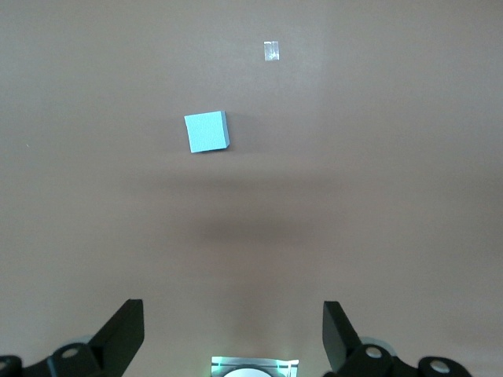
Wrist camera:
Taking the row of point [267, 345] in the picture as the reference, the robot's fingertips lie above it.
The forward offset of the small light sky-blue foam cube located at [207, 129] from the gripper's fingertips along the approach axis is 0.348 metres.
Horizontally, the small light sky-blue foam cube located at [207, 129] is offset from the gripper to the left.
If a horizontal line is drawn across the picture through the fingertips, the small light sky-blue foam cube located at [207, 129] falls above it.
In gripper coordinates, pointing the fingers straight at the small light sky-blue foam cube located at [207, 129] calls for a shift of 0.067 metres left and 0.135 metres up.
